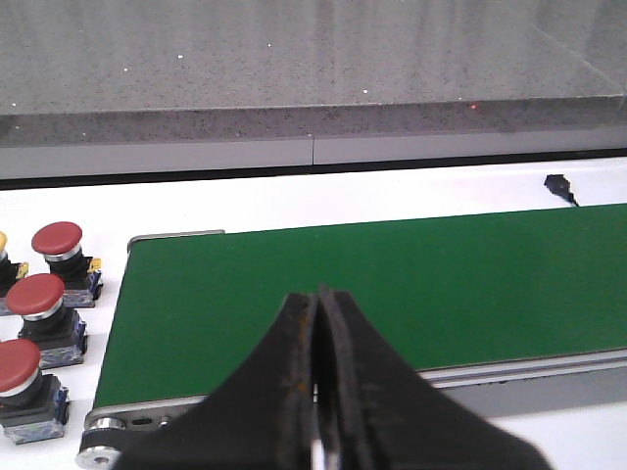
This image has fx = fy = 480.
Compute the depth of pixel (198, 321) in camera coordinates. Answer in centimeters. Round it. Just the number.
34
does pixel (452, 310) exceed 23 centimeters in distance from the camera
yep
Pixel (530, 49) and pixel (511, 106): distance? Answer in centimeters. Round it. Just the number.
17
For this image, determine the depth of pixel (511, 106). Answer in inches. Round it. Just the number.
22
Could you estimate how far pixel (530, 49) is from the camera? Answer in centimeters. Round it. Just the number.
68
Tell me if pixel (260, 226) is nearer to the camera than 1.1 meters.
yep
